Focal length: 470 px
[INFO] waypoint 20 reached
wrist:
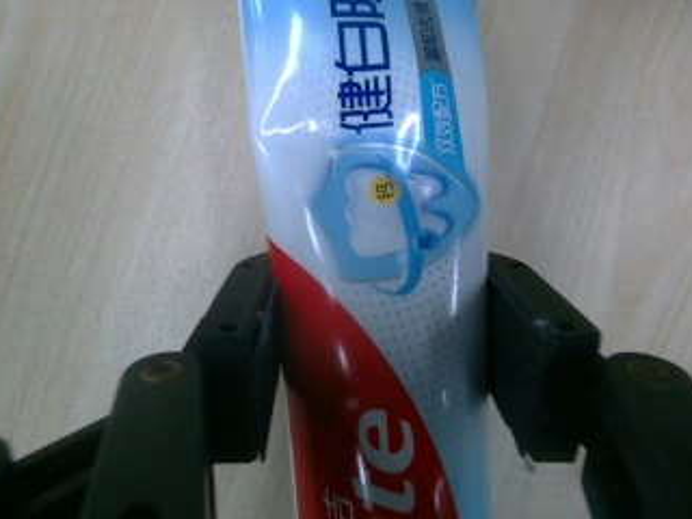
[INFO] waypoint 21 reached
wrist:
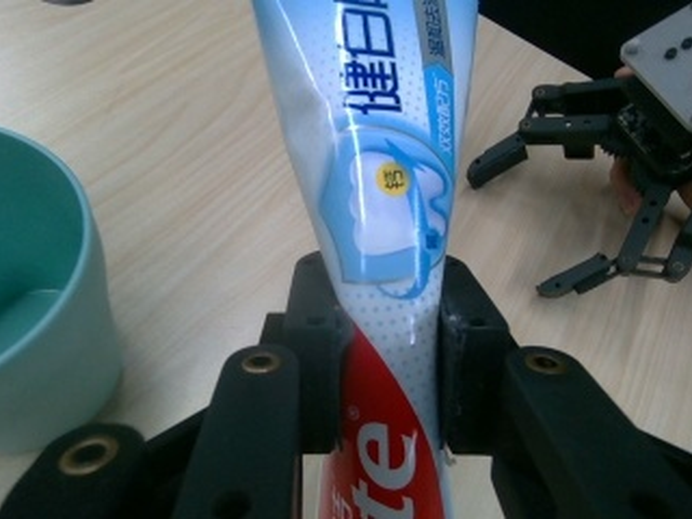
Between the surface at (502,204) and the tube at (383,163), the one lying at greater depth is the surface at (502,204).
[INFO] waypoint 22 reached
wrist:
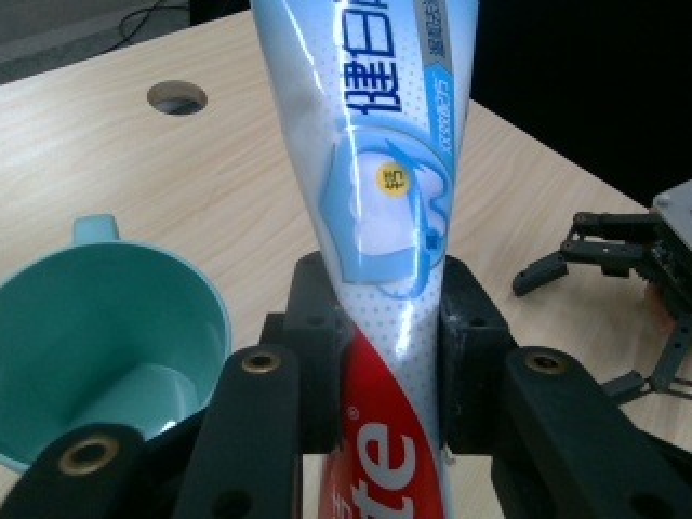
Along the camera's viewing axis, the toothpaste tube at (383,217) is 7 cm out.
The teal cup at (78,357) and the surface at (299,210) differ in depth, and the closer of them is the teal cup at (78,357).
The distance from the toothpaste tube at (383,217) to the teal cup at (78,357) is 20 cm.
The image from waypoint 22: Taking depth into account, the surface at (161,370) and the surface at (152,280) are 8 cm apart.
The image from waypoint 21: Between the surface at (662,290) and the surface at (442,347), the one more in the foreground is the surface at (442,347).
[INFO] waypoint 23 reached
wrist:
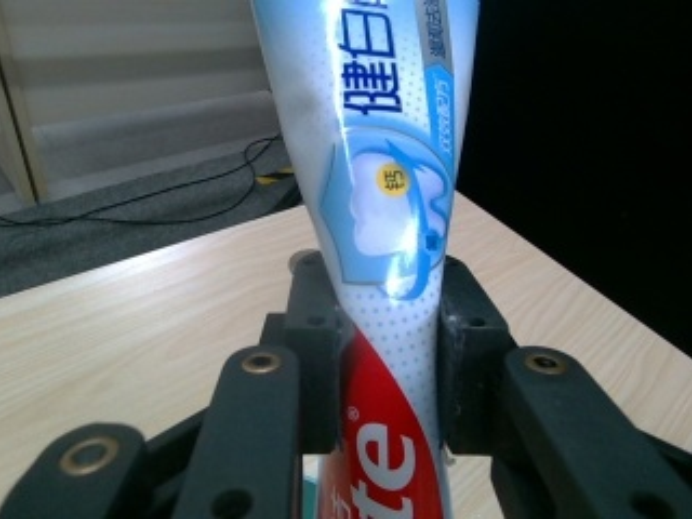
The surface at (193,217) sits 153 cm from the camera.
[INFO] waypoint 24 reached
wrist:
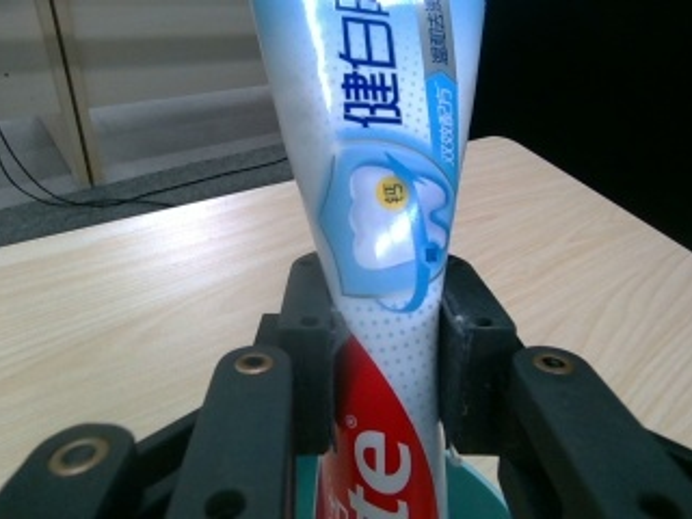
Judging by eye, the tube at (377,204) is 8 cm from the camera.
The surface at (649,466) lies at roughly 5 cm from the camera.
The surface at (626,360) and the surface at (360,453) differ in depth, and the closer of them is the surface at (360,453).
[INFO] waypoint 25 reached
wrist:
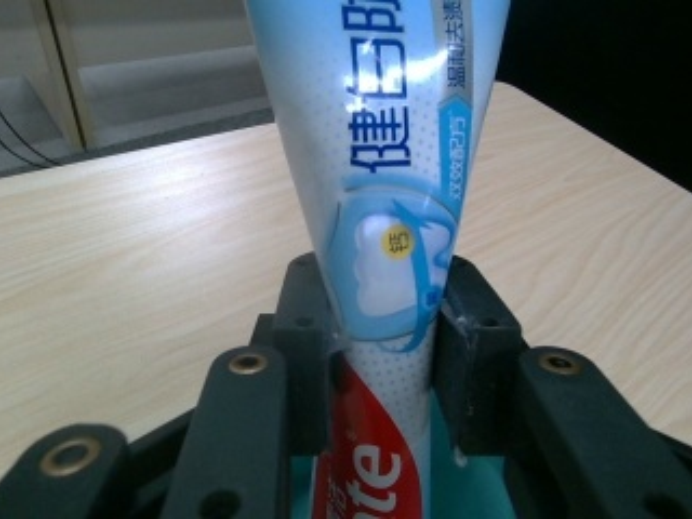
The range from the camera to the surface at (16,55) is 113 cm.
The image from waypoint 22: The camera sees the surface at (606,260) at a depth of 32 cm.
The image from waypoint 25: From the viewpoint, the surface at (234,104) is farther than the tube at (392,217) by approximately 165 cm.
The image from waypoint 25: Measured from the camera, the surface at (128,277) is 26 cm away.
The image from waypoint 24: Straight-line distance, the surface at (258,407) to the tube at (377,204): 4 cm.
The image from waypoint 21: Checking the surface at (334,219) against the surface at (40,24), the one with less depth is the surface at (334,219).
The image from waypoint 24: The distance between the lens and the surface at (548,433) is 6 cm.
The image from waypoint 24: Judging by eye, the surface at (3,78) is 110 cm from the camera.
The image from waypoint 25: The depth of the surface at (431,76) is 8 cm.
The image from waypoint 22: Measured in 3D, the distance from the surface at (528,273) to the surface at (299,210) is 17 cm.
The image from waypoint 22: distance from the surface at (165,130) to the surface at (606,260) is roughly 34 cm
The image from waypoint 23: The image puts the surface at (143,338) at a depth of 34 cm.
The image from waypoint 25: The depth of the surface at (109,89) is 157 cm.
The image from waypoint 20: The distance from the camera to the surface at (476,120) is 9 cm.
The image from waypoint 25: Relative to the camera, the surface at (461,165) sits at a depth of 8 cm.
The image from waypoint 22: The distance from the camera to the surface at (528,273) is 33 cm.
